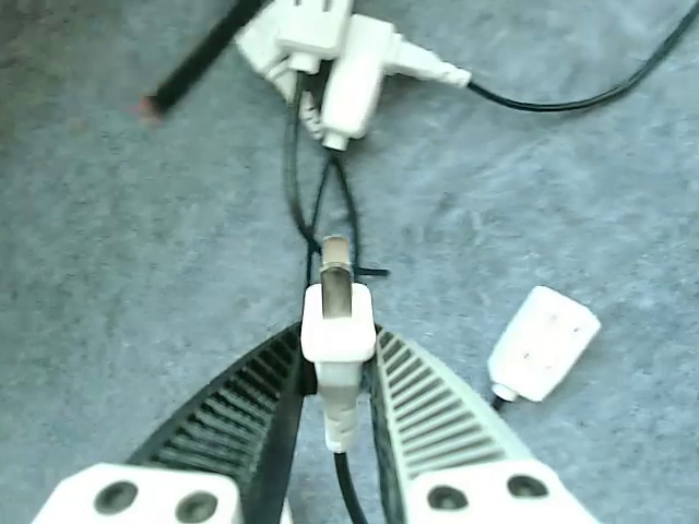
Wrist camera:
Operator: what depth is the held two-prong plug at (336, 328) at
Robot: 4.4 in.
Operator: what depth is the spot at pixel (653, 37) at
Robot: 8.6 in.
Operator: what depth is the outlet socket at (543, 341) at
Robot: 8.9 in.
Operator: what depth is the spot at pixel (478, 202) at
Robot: 9.4 in.
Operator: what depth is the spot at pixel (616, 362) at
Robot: 9.5 in.
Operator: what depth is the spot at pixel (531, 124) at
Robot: 9.1 in.
